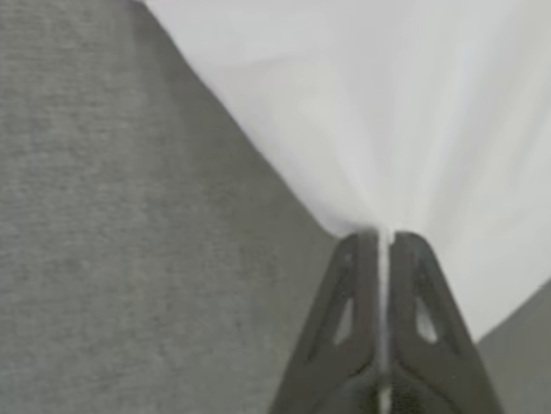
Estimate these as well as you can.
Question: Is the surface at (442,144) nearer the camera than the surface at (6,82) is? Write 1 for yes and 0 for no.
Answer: 1

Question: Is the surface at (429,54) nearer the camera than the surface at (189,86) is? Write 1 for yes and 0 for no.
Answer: 1

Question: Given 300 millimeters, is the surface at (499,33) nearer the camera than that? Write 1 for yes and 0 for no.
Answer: 1

